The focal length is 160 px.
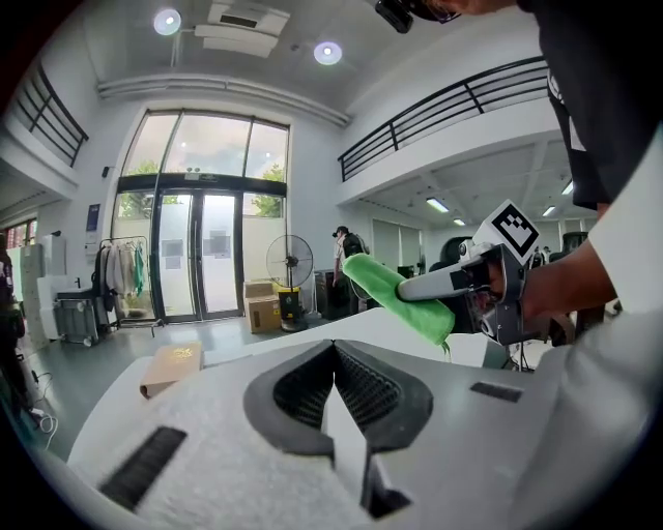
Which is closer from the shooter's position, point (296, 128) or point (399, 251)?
point (296, 128)

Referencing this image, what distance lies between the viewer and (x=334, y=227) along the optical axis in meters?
3.636

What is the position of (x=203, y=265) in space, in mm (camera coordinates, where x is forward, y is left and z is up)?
(2384, 2332, -37)

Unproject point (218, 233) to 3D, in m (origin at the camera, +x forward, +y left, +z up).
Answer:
(2.524, 2.122, 0.564)

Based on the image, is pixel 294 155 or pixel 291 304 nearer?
pixel 291 304

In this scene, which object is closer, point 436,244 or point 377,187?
point 377,187

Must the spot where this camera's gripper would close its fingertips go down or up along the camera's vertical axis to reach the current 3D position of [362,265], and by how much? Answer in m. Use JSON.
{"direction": "up", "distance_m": 0.051}

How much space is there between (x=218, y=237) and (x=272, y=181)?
1630 millimetres

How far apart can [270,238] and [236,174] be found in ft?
5.023

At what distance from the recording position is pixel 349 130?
133.68 inches

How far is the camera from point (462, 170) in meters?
2.074

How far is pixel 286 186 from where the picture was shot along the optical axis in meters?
3.206

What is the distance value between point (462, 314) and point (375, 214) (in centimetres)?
470.0

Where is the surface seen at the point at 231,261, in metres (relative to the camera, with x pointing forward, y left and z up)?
(2.679, 1.902, 0.040)

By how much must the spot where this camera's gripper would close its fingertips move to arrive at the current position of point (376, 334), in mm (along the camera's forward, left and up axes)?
(469, -171, -232)

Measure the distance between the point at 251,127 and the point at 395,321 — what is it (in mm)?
4526

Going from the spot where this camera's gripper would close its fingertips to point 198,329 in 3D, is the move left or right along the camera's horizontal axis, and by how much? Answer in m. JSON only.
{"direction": "left", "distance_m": 2.217}

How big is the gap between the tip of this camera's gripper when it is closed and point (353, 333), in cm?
55.0

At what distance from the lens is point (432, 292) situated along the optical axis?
15.1 centimetres

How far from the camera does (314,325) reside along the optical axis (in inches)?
97.10

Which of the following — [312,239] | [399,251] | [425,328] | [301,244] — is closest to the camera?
[425,328]

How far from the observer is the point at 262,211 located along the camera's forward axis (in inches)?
118.36

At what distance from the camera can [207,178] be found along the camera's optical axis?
228.7cm

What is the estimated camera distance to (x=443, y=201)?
3584 millimetres

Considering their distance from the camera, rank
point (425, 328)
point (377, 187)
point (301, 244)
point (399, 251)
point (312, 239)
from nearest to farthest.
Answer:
point (425, 328) → point (301, 244) → point (377, 187) → point (312, 239) → point (399, 251)

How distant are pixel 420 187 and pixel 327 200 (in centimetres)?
215.3

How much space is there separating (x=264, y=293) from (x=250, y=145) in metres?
3.213
